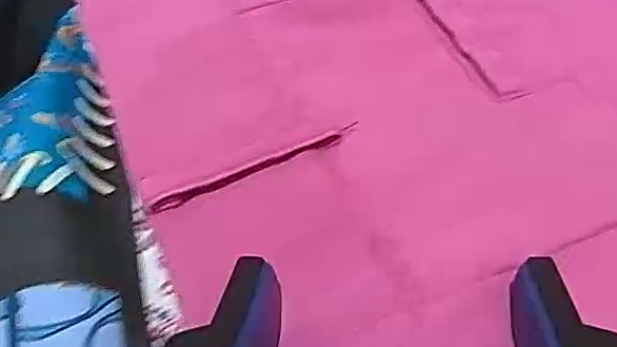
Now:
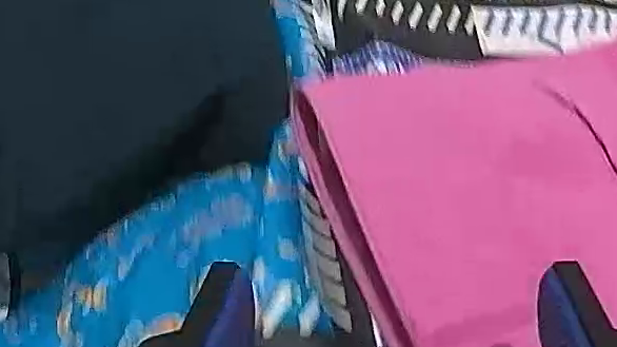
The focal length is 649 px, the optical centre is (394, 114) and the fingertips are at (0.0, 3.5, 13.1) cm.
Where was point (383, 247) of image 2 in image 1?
[129, 97]
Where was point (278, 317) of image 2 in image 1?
[19, 183]
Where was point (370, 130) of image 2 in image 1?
out of view
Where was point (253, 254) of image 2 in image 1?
[14, 132]
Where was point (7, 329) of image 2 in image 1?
out of view
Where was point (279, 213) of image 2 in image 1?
[46, 89]
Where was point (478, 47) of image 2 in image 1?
out of view
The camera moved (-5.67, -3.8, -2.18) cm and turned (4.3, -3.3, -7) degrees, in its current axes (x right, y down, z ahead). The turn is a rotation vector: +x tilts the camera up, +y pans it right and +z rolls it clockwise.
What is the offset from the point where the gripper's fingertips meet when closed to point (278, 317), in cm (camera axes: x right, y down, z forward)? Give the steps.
In image 1: (19, 183)
Lens distortion: too large to triangulate
Depth by eye ~ 16.9 cm
Right of the camera ~ -3.2 cm
Down from the camera ~ 5.6 cm
Offset = (right, down, depth) - fingertips = (-3.2, 5.6, 16.9) - (0.0, 3.5, 13.1) = (-3.2, 2.1, 3.8) cm
Between the fingers? no
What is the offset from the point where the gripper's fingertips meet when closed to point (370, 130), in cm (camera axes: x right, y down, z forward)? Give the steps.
In image 1: out of view, so can't triangulate
Depth by eye ~ 22.3 cm
Right of the camera = (x - centre x) * depth / focal length = (370 - 394) * 22.3 / 649 = -0.8 cm
Down from the camera = (y - centre y) * depth / focal length = (130 - 114) * 22.3 / 649 = 0.5 cm
Offset = (right, down, depth) - fingertips = (-0.8, 0.5, 22.3) - (0.0, 3.5, 13.1) = (-0.8, -3.0, 9.2) cm
Between the fingers? no
